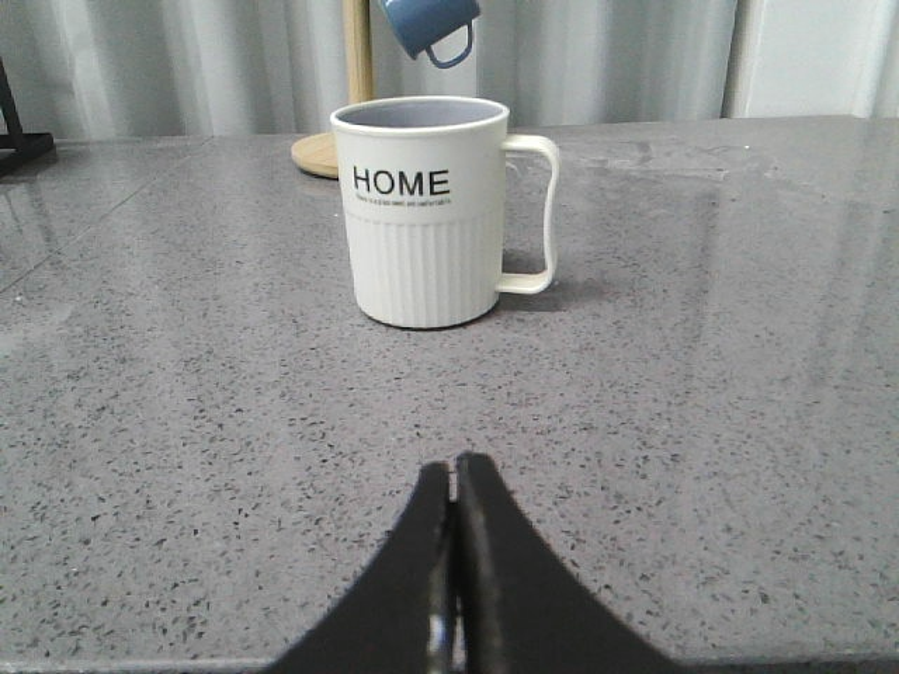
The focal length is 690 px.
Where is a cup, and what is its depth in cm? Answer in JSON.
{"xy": [426, 211], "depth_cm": 31.0}
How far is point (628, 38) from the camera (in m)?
0.75
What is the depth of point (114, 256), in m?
0.43
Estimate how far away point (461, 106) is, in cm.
35.6
